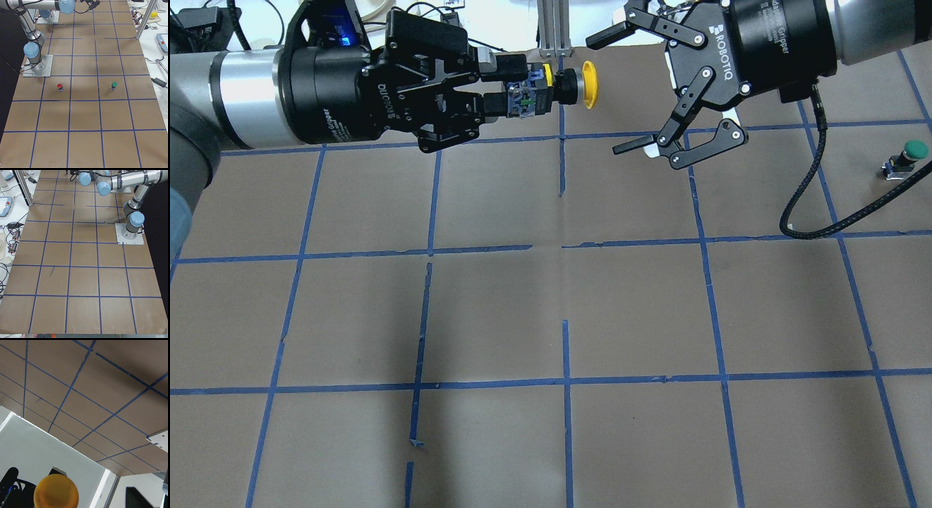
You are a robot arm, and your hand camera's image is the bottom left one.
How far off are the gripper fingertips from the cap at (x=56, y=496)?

~16 millimetres

